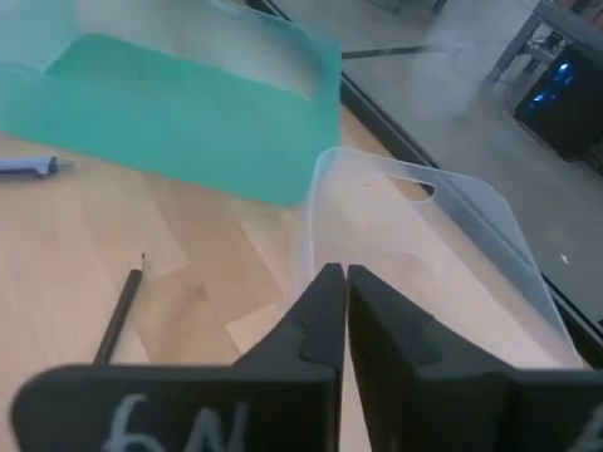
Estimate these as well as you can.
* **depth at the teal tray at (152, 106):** 262 mm
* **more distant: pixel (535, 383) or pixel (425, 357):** pixel (425, 357)
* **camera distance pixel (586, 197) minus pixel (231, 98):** 1595 mm
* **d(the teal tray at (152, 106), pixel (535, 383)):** 270 mm
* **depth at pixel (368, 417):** 84 mm
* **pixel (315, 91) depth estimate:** 424 mm
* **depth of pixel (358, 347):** 89 mm
